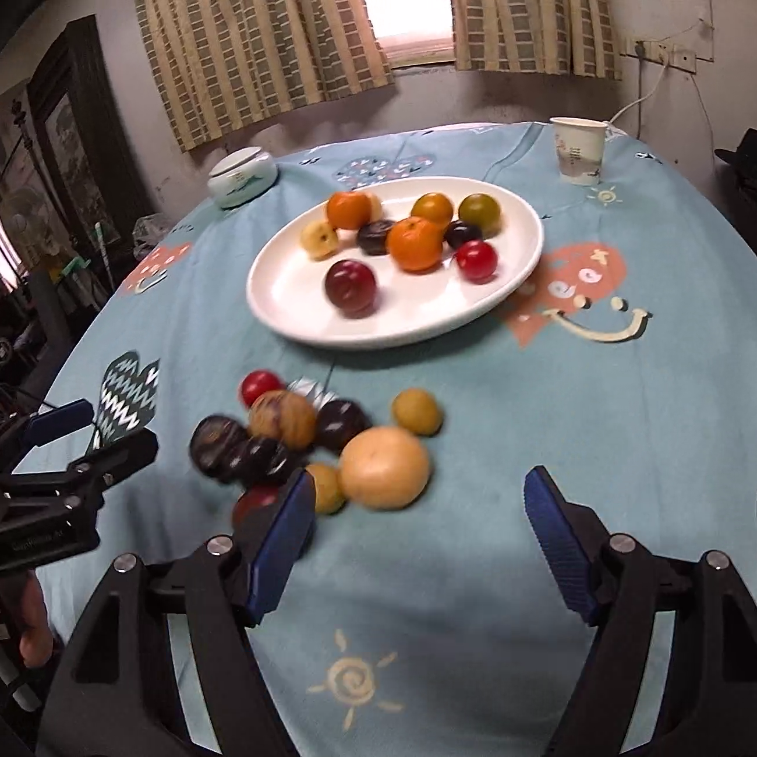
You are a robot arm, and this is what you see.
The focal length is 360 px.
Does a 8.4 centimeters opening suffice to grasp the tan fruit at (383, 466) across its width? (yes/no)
Yes.

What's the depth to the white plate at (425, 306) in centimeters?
~26.0 centimeters.

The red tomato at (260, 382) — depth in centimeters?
~21.5 centimeters.

